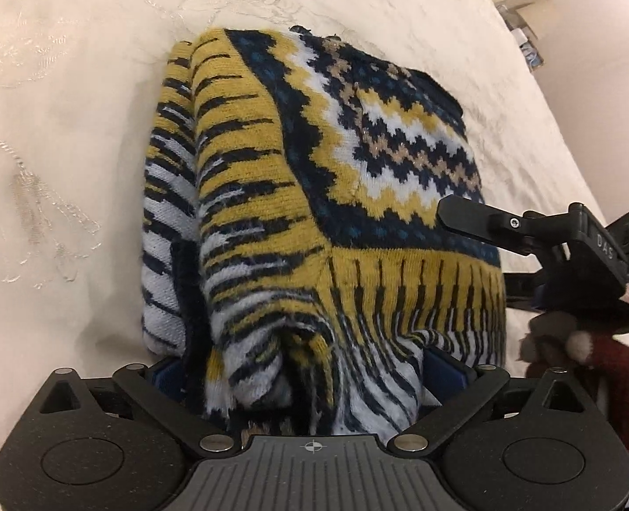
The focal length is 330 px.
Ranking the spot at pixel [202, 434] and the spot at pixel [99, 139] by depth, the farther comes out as the spot at pixel [99, 139].
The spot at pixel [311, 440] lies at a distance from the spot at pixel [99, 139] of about 0.156 m.
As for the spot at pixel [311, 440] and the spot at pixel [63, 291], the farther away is the spot at pixel [63, 291].
